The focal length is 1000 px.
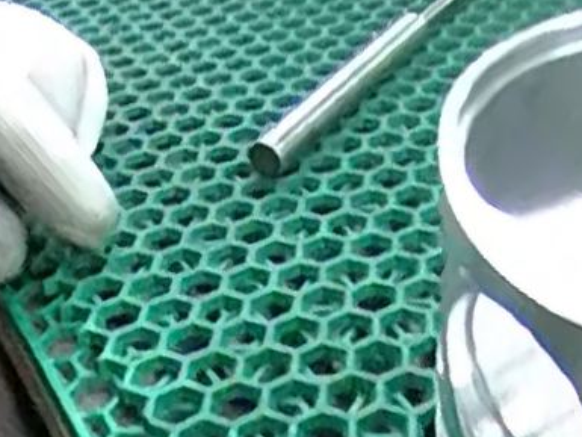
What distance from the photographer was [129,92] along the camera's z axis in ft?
1.086

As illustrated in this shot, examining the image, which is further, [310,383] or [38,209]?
[38,209]

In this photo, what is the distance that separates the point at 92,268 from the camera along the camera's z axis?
253 mm

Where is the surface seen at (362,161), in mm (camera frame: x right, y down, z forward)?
(20, -16, 281)

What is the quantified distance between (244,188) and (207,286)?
41mm

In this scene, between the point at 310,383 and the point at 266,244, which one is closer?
the point at 310,383

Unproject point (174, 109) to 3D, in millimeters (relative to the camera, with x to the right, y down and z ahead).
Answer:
(-36, -34, 315)

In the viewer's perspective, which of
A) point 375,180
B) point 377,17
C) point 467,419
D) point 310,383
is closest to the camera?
point 467,419

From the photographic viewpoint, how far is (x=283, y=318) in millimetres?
229

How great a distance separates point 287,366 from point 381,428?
0.028 m

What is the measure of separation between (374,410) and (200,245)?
75 millimetres

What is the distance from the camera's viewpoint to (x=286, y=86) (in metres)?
0.320

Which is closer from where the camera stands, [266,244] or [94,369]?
[94,369]

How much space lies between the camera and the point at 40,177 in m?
0.234

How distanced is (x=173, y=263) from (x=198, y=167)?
0.043 m

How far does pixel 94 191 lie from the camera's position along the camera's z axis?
0.803ft

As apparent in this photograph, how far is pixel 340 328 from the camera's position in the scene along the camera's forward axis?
0.225 m

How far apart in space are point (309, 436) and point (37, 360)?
0.226ft

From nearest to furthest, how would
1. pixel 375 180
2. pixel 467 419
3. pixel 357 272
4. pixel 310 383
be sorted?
pixel 467 419 < pixel 310 383 < pixel 357 272 < pixel 375 180

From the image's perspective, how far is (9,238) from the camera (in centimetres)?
23.9

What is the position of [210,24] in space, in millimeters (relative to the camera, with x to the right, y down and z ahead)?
(-29, -71, 368)

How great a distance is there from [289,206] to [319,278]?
33mm

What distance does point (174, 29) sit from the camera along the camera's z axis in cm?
36.8
